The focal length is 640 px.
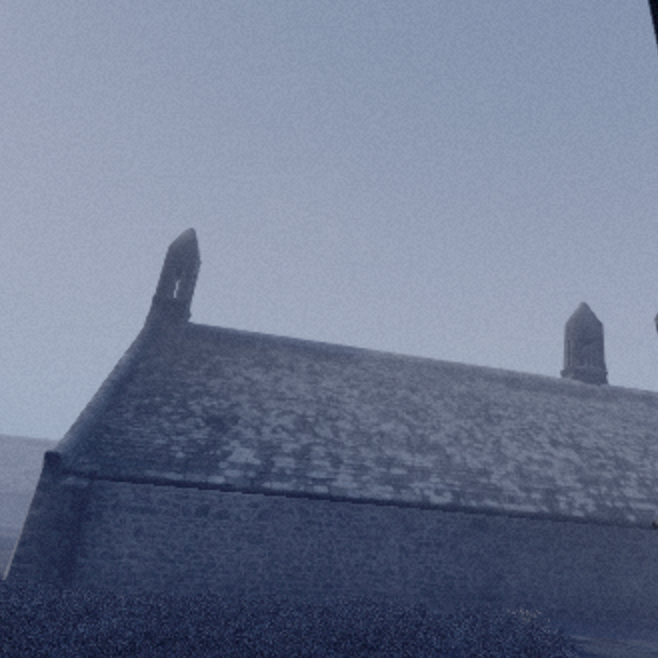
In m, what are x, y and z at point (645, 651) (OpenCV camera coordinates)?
(7.16, 7.11, 14.55)

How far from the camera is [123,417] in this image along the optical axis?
22.4 meters

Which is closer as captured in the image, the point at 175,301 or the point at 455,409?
the point at 455,409

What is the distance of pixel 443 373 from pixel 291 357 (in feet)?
21.7

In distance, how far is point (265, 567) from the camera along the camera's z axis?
2013cm

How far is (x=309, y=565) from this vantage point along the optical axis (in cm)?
2024

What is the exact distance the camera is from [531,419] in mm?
26072

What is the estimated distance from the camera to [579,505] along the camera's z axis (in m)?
21.7

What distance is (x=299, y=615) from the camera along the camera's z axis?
44.6 feet

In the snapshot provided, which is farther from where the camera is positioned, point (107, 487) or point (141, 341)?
point (141, 341)

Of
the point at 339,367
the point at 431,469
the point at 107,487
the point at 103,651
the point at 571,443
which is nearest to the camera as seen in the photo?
the point at 103,651

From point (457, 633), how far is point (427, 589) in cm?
632

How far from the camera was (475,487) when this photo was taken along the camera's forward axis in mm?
21783

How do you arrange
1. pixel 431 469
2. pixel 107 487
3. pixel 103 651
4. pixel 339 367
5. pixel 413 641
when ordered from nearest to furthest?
1. pixel 103 651
2. pixel 413 641
3. pixel 107 487
4. pixel 431 469
5. pixel 339 367

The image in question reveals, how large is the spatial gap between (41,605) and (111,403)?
893 centimetres

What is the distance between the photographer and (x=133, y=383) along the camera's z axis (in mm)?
24023

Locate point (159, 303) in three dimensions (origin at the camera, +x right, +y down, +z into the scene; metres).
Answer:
(-6.48, -1.30, 27.42)

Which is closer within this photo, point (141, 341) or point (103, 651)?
point (103, 651)

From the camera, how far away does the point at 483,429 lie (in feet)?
81.3

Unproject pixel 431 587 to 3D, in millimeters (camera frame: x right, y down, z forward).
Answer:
(3279, 7552, 20406)

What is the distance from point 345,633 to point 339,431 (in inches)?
504

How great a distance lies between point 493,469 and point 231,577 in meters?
8.96

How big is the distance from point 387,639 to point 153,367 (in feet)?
53.1
